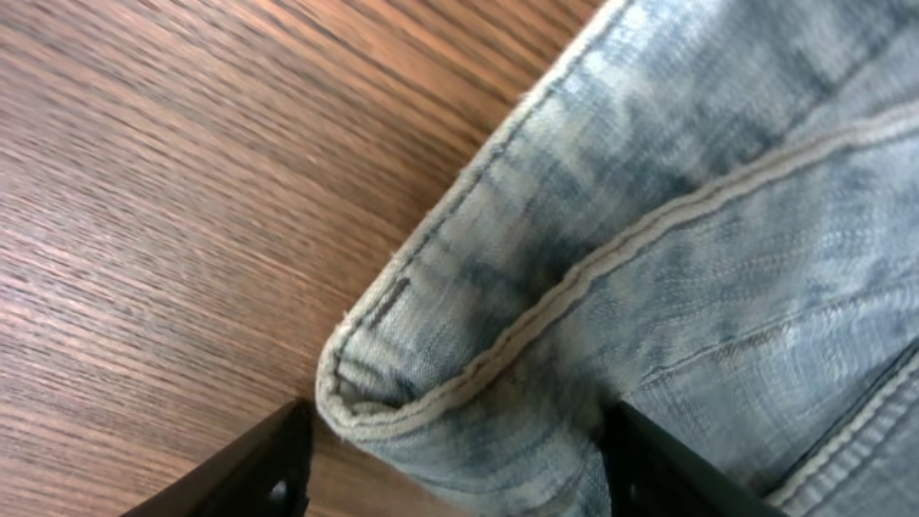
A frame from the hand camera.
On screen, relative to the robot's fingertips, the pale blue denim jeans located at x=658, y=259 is higher.
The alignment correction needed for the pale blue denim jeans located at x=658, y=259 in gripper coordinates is 0.04 metres right and 0.03 metres up.
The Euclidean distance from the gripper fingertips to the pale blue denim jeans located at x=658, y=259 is 0.05 metres.
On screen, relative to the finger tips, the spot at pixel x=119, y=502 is lower.
